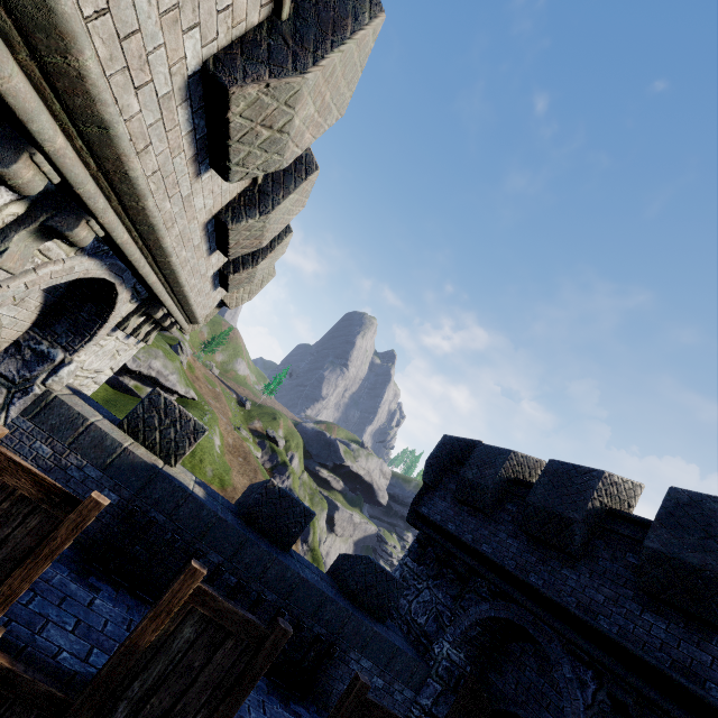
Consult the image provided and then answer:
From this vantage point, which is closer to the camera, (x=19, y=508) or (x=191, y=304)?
(x=19, y=508)

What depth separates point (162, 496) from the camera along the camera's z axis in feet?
21.2

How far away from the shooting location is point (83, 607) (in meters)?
3.62

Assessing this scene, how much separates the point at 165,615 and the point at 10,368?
5319 millimetres

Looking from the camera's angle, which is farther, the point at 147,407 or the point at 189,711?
the point at 147,407

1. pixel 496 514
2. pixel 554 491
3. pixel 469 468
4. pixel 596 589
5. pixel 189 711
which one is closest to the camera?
pixel 189 711

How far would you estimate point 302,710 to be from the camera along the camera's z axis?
6641 millimetres

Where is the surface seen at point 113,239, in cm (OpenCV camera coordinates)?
(-256, -125, 375)

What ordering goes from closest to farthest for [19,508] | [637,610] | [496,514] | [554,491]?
[19,508]
[637,610]
[554,491]
[496,514]

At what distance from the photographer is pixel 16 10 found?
1.64 metres

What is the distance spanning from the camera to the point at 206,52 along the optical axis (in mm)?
2678

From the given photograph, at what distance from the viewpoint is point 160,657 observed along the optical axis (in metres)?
3.03

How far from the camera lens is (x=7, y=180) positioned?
2.37 metres

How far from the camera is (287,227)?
8023mm

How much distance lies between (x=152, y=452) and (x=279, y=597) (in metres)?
3.78

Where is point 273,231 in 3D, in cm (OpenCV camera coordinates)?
(-151, -224, 631)

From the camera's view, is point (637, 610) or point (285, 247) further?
point (285, 247)

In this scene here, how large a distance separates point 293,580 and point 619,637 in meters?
5.64

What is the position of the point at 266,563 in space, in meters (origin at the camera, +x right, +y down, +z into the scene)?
(-1.80, 3.99, 7.00)

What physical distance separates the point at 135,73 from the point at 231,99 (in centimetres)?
72

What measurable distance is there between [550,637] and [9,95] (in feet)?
32.7

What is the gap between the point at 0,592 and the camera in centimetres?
268

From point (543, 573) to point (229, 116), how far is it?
915 centimetres
